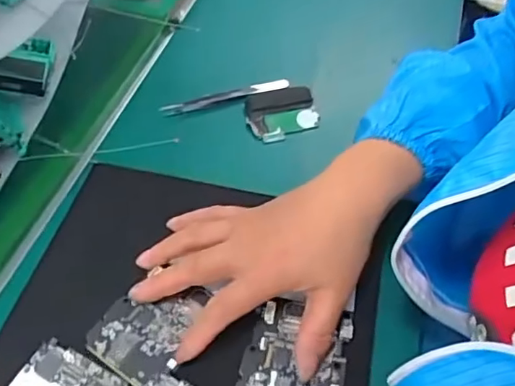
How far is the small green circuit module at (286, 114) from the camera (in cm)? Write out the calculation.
Edges: (246, 124), (313, 102)
Actual span ≈ 6.7 cm
Span in pixels = √((313 − 246)² + (124 − 102)²) = 71 px
Focal length ≈ 550 px
Depth = focal length × actual span / span in pixels = 550 × 6.7 / 71 = 51.9 cm
